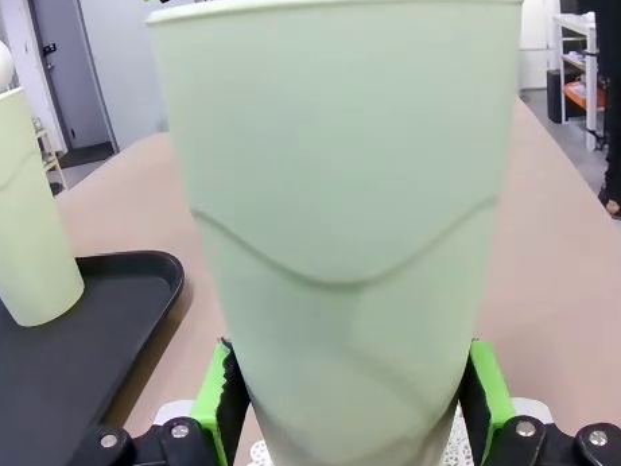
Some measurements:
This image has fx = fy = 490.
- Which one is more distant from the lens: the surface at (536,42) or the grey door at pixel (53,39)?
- The grey door at pixel (53,39)
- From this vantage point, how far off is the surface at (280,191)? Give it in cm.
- 7.4 centimeters
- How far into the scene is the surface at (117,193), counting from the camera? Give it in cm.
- 55.1 centimeters
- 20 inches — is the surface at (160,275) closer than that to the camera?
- Yep
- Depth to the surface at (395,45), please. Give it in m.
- 0.061 meters
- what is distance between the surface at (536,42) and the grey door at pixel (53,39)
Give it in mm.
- 4569 millimeters
